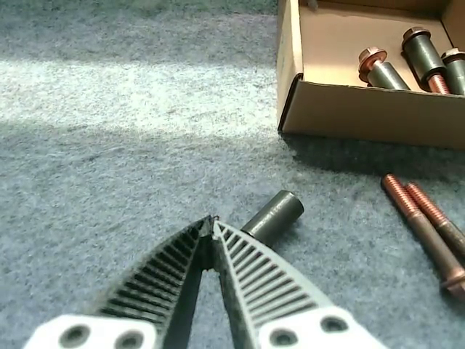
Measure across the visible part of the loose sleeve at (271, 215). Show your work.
Real span ≈ 1.7 cm
Opposite edges: (263, 207), (285, 229)
Apparent span = √((285 - 263)² + (229 - 207)²) = 31 px
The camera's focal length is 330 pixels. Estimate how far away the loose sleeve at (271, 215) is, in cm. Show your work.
Depth = focal length · real span / apparent span = 330 · 1.7 / 31 = 18.1 cm
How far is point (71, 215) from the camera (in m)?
0.185
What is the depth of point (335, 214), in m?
0.193
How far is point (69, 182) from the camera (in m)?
0.195
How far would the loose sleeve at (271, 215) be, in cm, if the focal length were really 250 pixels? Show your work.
Depth = focal length · real span / apparent span = 250 · 1.7 / 31 = 13.7 cm
